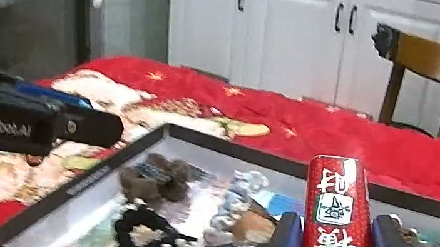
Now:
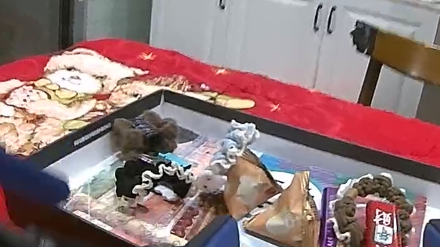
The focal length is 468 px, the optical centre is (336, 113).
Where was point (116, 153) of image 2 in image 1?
[117, 199]
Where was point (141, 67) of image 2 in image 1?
[149, 89]
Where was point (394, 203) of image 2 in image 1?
out of view
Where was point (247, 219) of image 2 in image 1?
out of view
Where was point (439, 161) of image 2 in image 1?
out of view
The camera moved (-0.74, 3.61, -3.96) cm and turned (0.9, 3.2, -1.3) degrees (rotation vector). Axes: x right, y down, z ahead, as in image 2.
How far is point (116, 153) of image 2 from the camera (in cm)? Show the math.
Same point in image 1: (117, 199)
Lens distortion: too large to triangulate
Estimated depth ~ 38.7 cm
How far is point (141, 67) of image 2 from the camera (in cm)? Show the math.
Same point in image 1: (149, 89)
Lens distortion: too large to triangulate
Estimated depth ~ 61.4 cm
